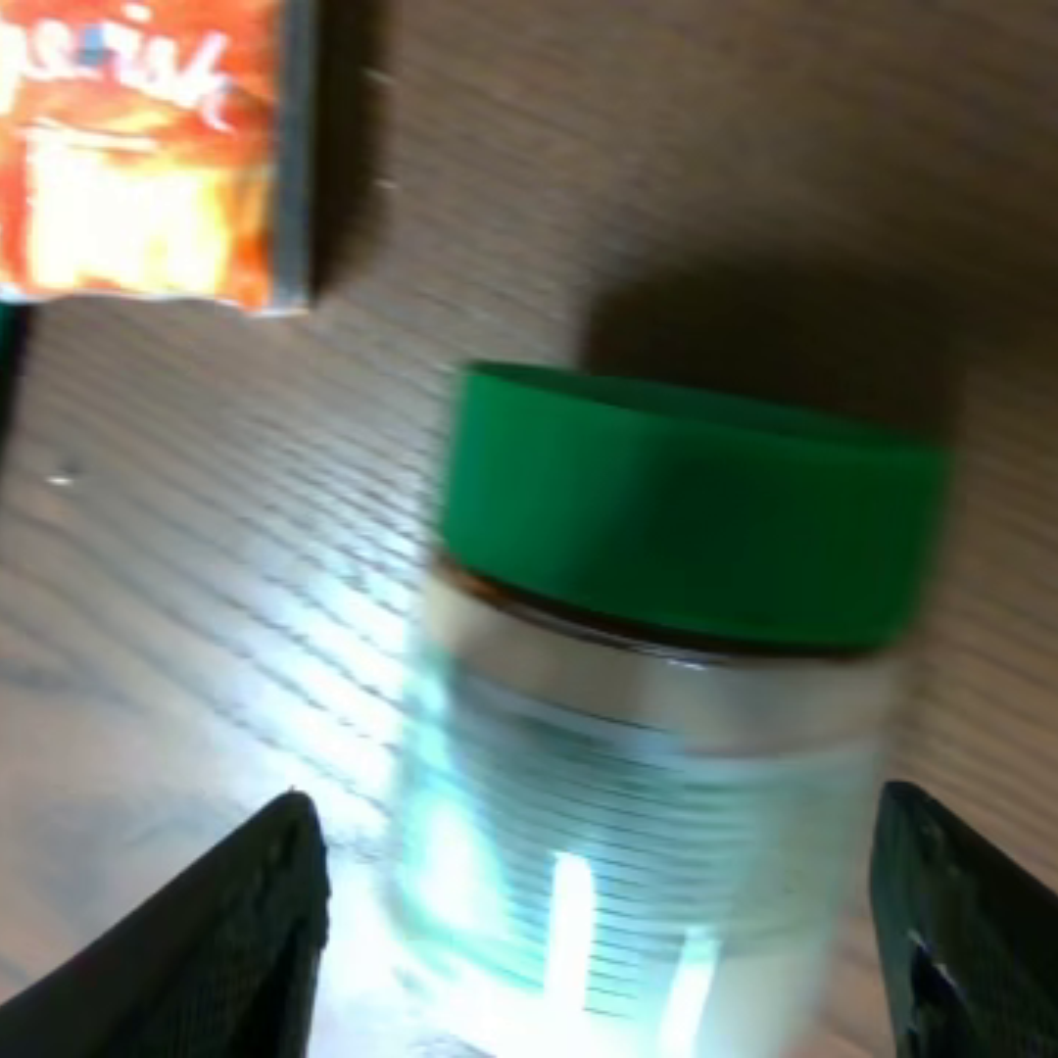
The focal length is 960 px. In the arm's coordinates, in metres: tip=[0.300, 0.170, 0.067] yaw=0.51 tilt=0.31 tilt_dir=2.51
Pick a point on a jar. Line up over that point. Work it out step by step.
Jar: pixel (680, 577)
Going straight down, the gripper lands at: (599, 806)
Error right in the image ≈ 0.008 m
Error up in the image ≈ 0.027 m
Image right, in the arm's axes = (cos(yaw), sin(yaw)) = (cos(0.51), sin(0.51)) = (0.873, 0.488)
Image up, in the arm's axes = (-sin(yaw), cos(yaw)) = (-0.488, 0.873)
Move = error right × image right + error up × image up = 0.008 × (0.873, 0.488) + 0.027 × (-0.488, 0.873) = (-0.006, 0.027) m
Target = tip + move = (0.300, 0.170) + (-0.006, 0.027) = (0.294, 0.197) m
Length of the move = √((-0.006)² + 0.027²) = 0.028 m
Lined up before moving (within 0.02 m)? 0.028 ≥ 0.02, so no
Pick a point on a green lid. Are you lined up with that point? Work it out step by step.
Green lid: pixel (697, 512)
Going straight down, the gripper lands at: (599, 806)
Error right in the image ≈ 0.010 m
Error up in the image ≈ 0.034 m
Image right, in the arm's axes = (cos(yaw), sin(yaw)) = (cos(0.51), sin(0.51)) = (0.873, 0.488)
Image up, in the arm's axes = (-sin(yaw), cos(yaw)) = (-0.488, 0.873)
Move = error right × image right + error up × image up = 0.010 × (0.873, 0.488) + 0.034 × (-0.488, 0.873) = (-0.008, 0.035) m
Target = tip + move = (0.300, 0.170) + (-0.008, 0.035) = (0.292, 0.205) m
Length of the move = √((-0.008)² + 0.035²) = 0.036 m
Lined up (within 0.02 m)? 0.036 ≥ 0.02, so no
